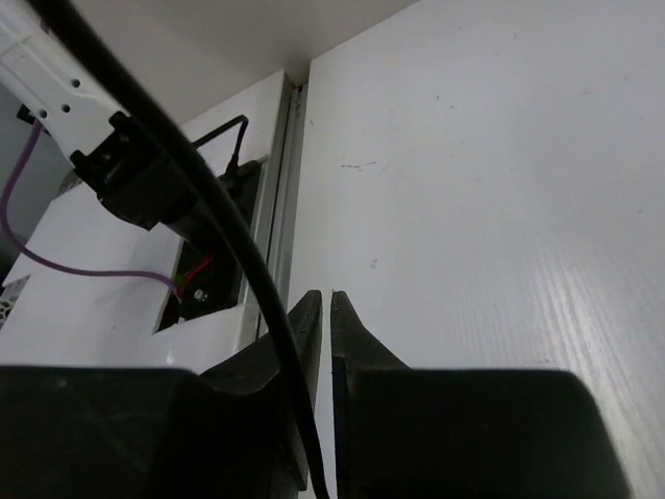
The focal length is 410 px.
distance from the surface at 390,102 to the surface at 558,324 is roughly 29.3 cm
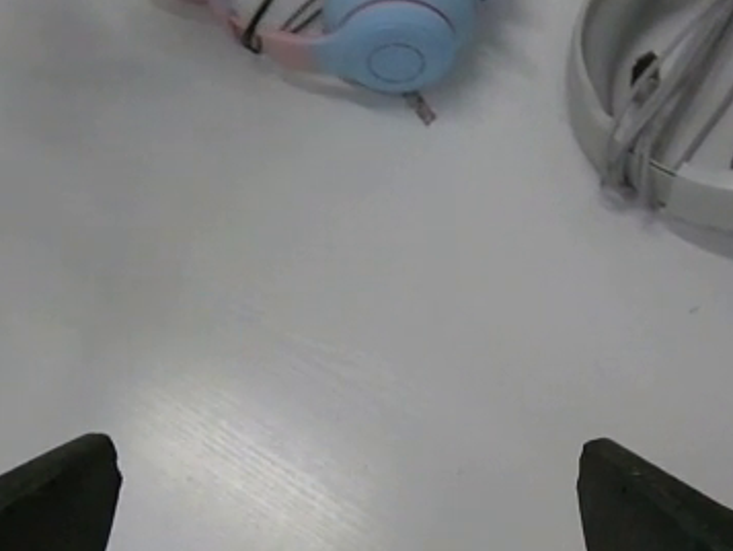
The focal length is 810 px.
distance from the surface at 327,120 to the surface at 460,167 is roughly 8.8 cm
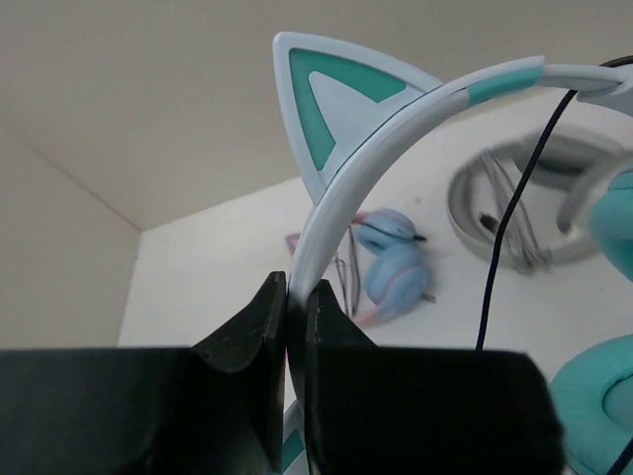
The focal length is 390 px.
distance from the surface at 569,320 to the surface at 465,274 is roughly 12.9 cm
